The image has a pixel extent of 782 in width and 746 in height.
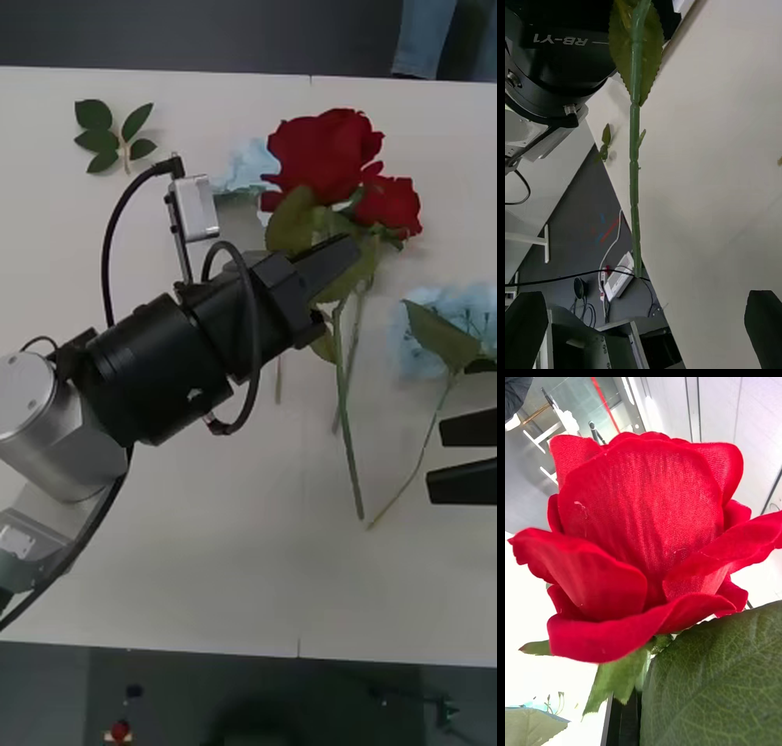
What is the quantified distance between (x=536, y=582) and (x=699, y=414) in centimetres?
415.5

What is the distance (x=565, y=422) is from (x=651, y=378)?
6.033ft

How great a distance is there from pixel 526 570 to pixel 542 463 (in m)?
4.317

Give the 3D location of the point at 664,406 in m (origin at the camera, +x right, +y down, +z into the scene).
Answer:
(0.442, -3.081, 4.441)

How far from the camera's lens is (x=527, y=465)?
339.9 cm

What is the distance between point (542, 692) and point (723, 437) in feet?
13.477

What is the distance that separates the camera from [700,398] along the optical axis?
3424 millimetres

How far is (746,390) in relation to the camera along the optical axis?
104.94 inches

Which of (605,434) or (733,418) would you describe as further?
(605,434)

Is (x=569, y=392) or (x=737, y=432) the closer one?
(x=737, y=432)

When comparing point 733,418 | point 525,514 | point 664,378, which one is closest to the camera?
point 525,514

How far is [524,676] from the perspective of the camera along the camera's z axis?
0.367 metres

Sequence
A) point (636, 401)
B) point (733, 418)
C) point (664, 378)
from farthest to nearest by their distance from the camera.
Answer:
point (636, 401) → point (664, 378) → point (733, 418)

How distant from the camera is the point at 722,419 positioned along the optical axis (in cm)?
329.1

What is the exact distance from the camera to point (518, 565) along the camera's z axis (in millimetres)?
523

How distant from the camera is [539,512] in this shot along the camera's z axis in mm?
2839

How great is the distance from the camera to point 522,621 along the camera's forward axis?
1.427ft

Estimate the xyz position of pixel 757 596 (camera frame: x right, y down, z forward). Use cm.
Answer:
(256.2, 77.8, 503.1)

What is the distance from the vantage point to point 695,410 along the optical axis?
3.696 meters

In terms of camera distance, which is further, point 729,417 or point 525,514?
point 729,417

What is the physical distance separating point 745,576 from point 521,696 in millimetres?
5411

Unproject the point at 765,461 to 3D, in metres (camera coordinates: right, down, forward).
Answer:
(1.704, -1.398, 3.098)

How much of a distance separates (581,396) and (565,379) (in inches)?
15.01
